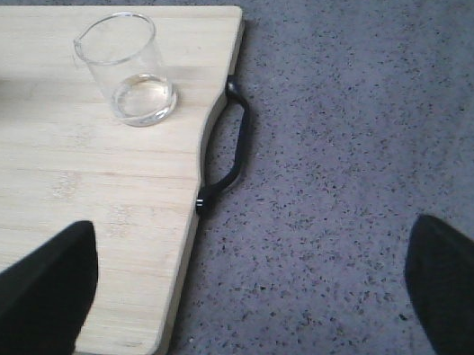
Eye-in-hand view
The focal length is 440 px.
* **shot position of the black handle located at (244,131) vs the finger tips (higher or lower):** higher
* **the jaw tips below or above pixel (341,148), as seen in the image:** below
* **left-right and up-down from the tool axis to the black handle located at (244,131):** left by 0.7 centimeters; down by 3.5 centimeters
